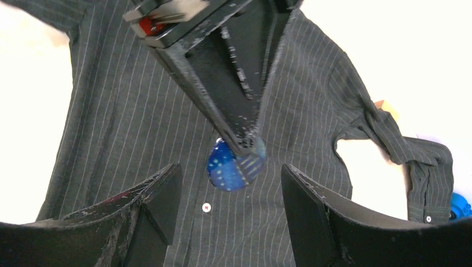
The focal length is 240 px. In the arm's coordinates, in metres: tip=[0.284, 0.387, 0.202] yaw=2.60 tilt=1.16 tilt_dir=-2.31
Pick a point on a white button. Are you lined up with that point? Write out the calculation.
White button: pixel (207, 207)
Going straight down, the gripper lands at: (225, 169)
Error right in the image: about 0.045 m (measured in the arm's xy plane; from this camera angle, the point appears left of the landing spot)
Error up in the image: about -0.031 m
Image right, in the arm's axes = (cos(yaw), sin(yaw)) = (cos(2.60), sin(2.60)) = (-0.857, 0.516)
Image up, in the arm's axes = (-sin(yaw), cos(yaw)) = (-0.516, -0.857)
Move = error right * image right + error up * image up = 0.045 * (-0.857, 0.516) + (-0.031) * (-0.516, -0.857) = (-0.023, 0.050) m
New position = tip + move = (0.284, 0.387) + (-0.023, 0.050) = (0.261, 0.437) m
Distance to move = sqrt((-0.023)^2 + 0.050^2) = 0.055 m
Lined up (within 0.02 m)? 0.055 >= 0.02, so no
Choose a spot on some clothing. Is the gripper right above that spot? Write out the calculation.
Clothing: pixel (138, 129)
Going straight down, the gripper lands at: (225, 169)
Error right in the image: about -0.048 m
Error up in the image: about 0.063 m
Image right, in the arm's axes = (cos(yaw), sin(yaw)) = (cos(2.60), sin(2.60)) = (-0.857, 0.516)
Image up, in the arm's axes = (-sin(yaw), cos(yaw)) = (-0.516, -0.857)
Move = error right * image right + error up * image up = -0.048 * (-0.857, 0.516) + 0.063 * (-0.516, -0.857) = (0.009, -0.079) m
New position = tip + move = (0.284, 0.387) + (0.009, -0.079) = (0.293, 0.308) m
Distance to move = sqrt(0.009^2 + (-0.079)^2) = 0.080 m
Lined up (within 0.02 m)? 0.080 >= 0.02, so no
